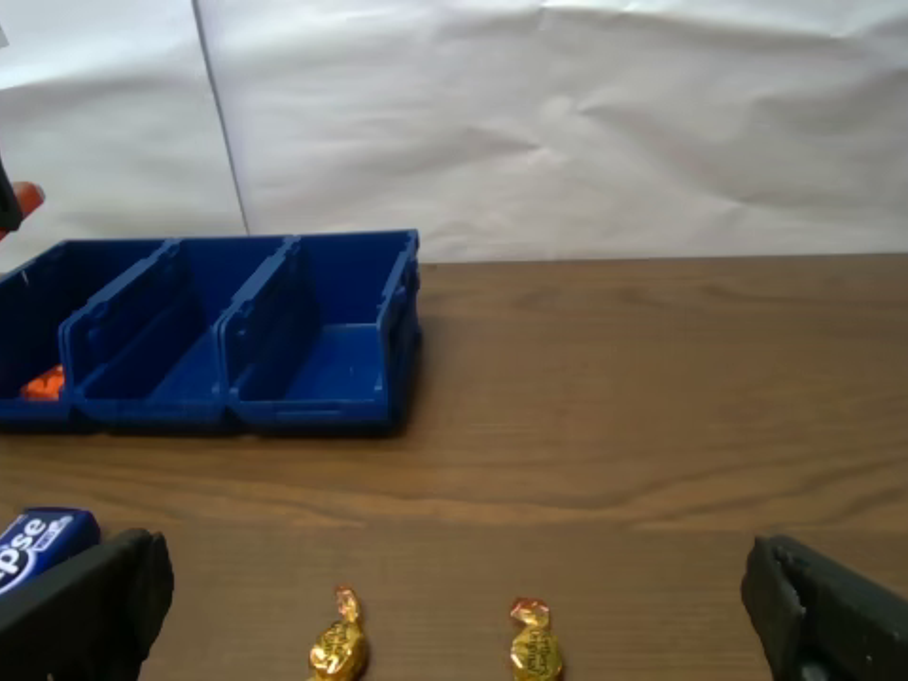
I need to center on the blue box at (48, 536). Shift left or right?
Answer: Left
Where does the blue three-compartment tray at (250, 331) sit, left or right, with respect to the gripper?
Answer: Left
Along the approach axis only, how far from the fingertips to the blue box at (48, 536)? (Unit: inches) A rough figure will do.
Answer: 6 in
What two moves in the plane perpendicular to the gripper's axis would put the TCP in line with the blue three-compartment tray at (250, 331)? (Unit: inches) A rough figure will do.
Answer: Left 5 in, then down 4 in
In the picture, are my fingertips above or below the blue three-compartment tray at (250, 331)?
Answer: Below
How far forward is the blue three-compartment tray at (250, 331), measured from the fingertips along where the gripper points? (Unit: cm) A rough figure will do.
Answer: 27 cm
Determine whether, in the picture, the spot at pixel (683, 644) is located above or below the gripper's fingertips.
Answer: Below
